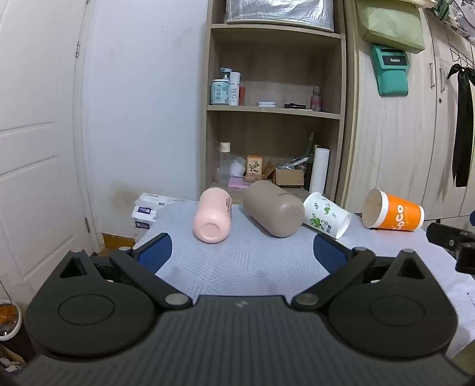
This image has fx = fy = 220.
(1) closer one? the white roll near x=322, y=154 / the pink bottle
Solution: The pink bottle
(2) width of the pink bottle? No need to be exact.
Solution: About 5 centimeters
